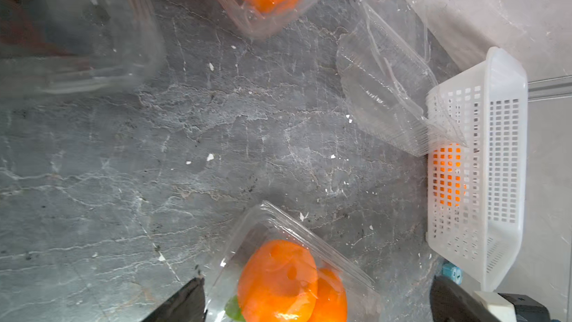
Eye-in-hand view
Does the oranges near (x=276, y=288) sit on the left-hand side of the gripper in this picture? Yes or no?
yes
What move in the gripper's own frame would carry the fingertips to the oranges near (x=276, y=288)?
left 1.2 inches / down 2.2 inches / forward 1.7 inches
